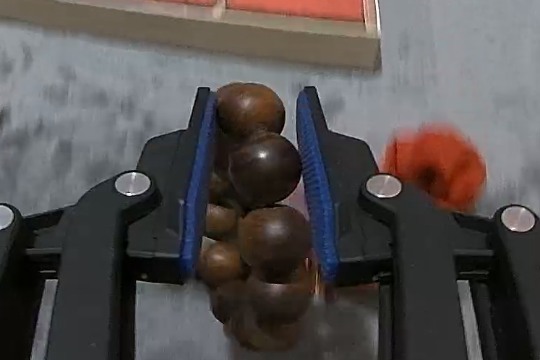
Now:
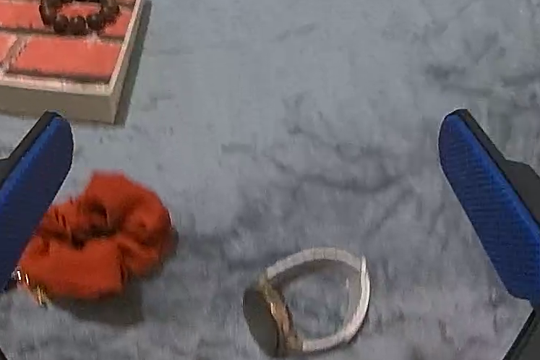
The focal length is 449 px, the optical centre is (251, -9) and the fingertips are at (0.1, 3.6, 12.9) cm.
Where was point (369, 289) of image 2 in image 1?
out of view
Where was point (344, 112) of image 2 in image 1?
out of view
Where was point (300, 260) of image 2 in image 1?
out of view
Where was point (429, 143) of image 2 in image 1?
out of view
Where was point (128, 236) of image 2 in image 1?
[452, 199]
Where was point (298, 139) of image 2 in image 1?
out of view
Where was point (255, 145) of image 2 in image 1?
[524, 96]
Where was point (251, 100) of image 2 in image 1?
[502, 50]
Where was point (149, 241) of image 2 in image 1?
[465, 201]
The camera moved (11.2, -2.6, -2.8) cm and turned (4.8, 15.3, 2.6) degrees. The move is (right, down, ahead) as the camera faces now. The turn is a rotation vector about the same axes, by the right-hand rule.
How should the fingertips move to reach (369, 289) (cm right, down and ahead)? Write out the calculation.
In image 1: out of view, so can't triangulate
Estimated depth ≈ 20.7 cm
Right of the camera ≈ 6.7 cm
Down from the camera ≈ 16.9 cm
From the fingertips = (right, down, depth) − fingertips = (6.7, 16.9, 20.7) − (0.1, 3.6, 12.9) = (6.6, 13.3, 7.8) cm
Is that point where the fingertips would close? no
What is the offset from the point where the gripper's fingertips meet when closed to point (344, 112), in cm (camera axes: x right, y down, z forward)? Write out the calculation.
In image 1: out of view, so can't triangulate
Estimated depth ≈ 36.6 cm
Right of the camera ≈ 7.9 cm
Down from the camera ≈ 10.3 cm
From the fingertips = (right, down, depth) − fingertips = (7.9, 10.3, 36.6) − (0.1, 3.6, 12.9) = (7.8, 6.7, 23.7) cm
Is that point where the fingertips would close? no
